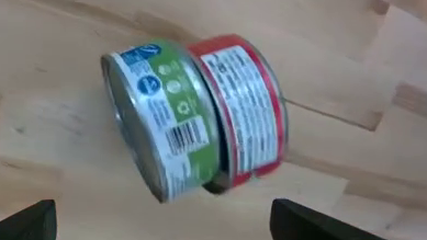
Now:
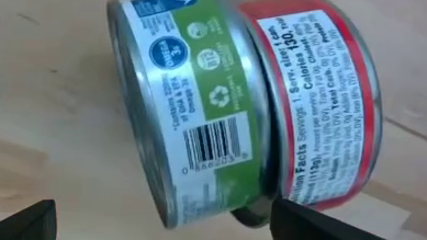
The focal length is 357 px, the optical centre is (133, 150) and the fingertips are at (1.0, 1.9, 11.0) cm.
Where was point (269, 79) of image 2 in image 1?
[212, 93]
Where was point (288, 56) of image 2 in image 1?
[221, 77]
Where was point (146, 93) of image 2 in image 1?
[139, 112]
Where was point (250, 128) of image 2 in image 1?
[205, 124]
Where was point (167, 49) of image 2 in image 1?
[148, 83]
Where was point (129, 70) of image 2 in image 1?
[124, 99]
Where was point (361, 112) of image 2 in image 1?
[271, 106]
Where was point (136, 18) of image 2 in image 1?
[125, 65]
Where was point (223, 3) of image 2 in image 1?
[177, 50]
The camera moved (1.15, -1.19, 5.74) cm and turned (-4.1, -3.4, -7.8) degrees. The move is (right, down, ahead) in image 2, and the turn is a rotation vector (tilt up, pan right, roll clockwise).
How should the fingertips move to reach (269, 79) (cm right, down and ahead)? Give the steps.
In image 1: (212, 93)
Lens distortion: small
Corrected for the turn = (212, 93) rotated by (4.1, 3.4, 7.8) degrees = (245, 79)
Parallax in x = 245 - 269 = -24 px
Pixels from centre = 245 - 133 = 112 px
Depth = (focal length × move right - pixels from centre × move ahead) / parallax = (357 × 1.15 - 112 × 5.74) / (-24) = (410.55 - 642.88) / (-24) = -232.33 / (-24) = 9.7 cm
Right of the camera = (x - centre x) × depth / focal length = (269 - 133) × 9.7 / 357 = 3.7 cm
Down from the camera = (y - centre y) × depth / focal length = (79 - 150) × 9.7 / 357 = -1.9 cm
From the fingertips = (right, down, depth) - fingertips = (3.7, -1.9, 9.7) - (1.0, 1.9, 11.0) = (2.7, -3.8, -1.3) cm
Between the fingers? no
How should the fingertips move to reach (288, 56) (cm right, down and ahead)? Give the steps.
In image 1: (221, 77)
Lens distortion: small
Corrected for the turn = (221, 77) rotated by (4.1, 3.4, 7.8) degrees = (257, 63)
Parallax in x = 257 - 288 = -31 px
Pixels from centre = 257 - 133 = 124 px
Depth = (focal length × move right - pixels from centre × move ahead) / parallax = (357 × 1.15 - 124 × 5.74) / (-31) = (410.55 - 711.76) / (-31) = -301.21 / (-31) = 9.7 cm
Right of the camera = (x - centre x) × depth / focal length = (288 - 133) × 9.7 / 357 = 4.2 cm
Down from the camera = (y - centre y) × depth / focal length = (56 - 150) × 9.7 / 357 = -2.6 cm
From the fingertips = (right, down, depth) - fingertips = (4.2, -2.6, 9.7) - (1.0, 1.9, 11.0) = (3.2, -4.5, -1.3) cm
Between the fingers? no
